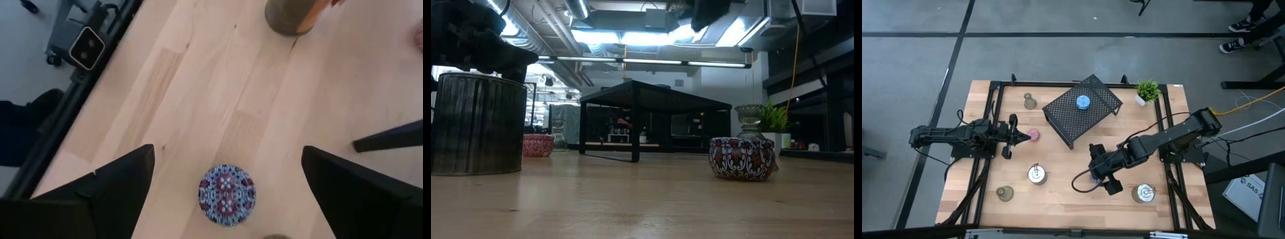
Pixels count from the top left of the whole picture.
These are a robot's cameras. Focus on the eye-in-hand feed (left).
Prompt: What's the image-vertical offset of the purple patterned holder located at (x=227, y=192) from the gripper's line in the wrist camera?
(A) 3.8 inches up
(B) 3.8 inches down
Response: B

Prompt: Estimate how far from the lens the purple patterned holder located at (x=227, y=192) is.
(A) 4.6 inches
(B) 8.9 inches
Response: B

